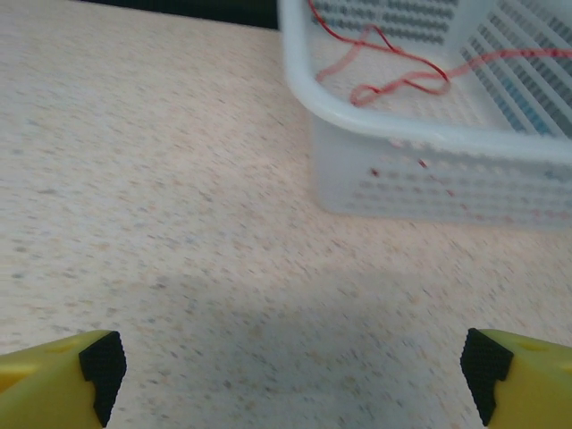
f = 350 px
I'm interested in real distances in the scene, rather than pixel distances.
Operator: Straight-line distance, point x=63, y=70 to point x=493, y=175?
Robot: Taking depth into account, point x=63, y=70 and point x=493, y=175 are 34.7 cm apart.
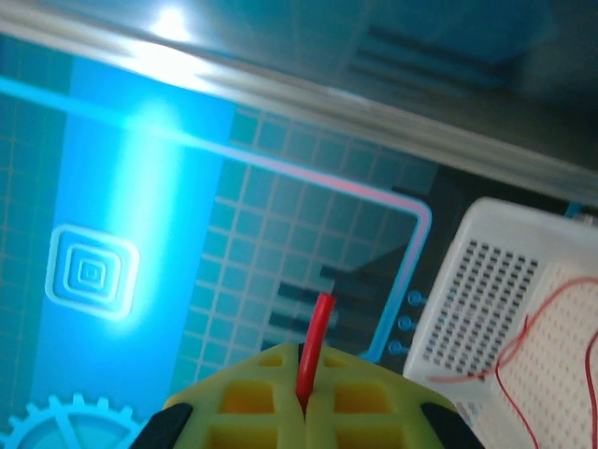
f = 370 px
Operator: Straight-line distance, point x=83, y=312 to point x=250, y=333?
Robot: Taking depth into account, point x=83, y=312 and point x=250, y=333 are 22.6 cm apart.
